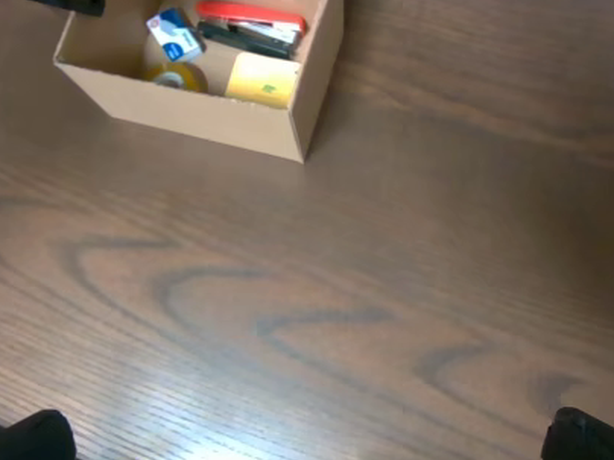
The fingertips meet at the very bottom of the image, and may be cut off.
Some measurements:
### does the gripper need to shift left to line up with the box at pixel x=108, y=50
yes

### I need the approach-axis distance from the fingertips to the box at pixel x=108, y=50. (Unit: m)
0.398 metres

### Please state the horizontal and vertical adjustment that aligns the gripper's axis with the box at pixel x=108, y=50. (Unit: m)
left 0.172 metres / up 0.065 metres

